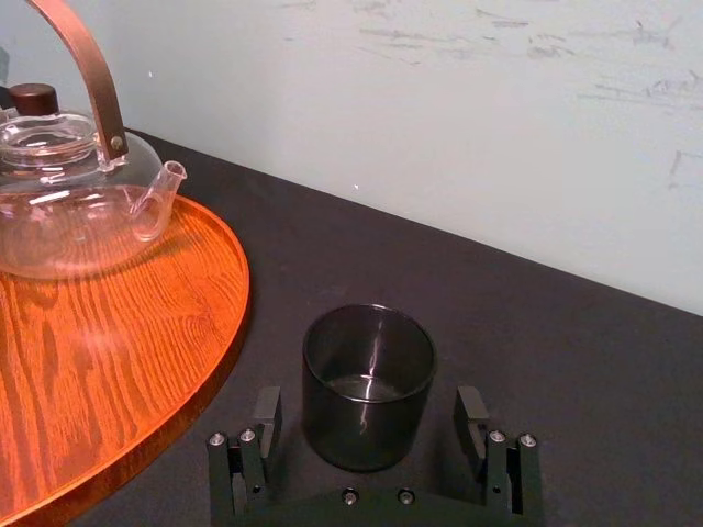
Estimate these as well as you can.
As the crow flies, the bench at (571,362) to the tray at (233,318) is 23.7 cm.
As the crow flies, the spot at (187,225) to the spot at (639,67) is 37.8 cm.
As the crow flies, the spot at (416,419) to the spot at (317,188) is 32.4 cm.
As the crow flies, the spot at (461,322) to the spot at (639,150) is 18.7 cm.
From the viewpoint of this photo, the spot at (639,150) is 32.4 cm away.
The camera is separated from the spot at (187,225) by 39.5 cm.
